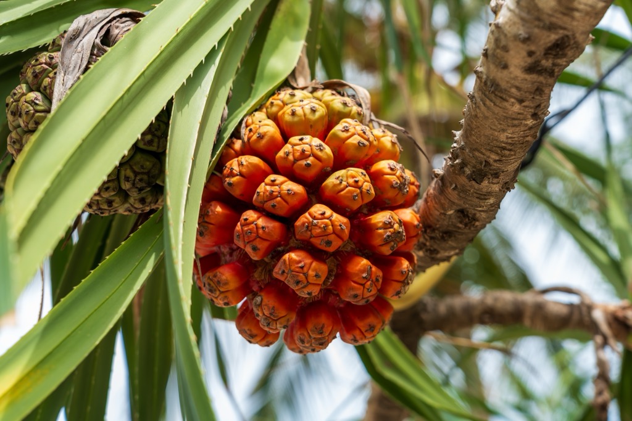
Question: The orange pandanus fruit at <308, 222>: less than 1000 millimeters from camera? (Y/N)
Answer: Y

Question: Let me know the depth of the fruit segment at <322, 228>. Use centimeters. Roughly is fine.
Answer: 63 centimeters

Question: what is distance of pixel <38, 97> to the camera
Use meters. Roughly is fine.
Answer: 0.66 meters

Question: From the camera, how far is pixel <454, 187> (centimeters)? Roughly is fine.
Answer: 71 centimeters

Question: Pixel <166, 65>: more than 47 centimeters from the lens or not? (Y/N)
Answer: Y

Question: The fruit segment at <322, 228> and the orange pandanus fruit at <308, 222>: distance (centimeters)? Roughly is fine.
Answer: 1 centimeter

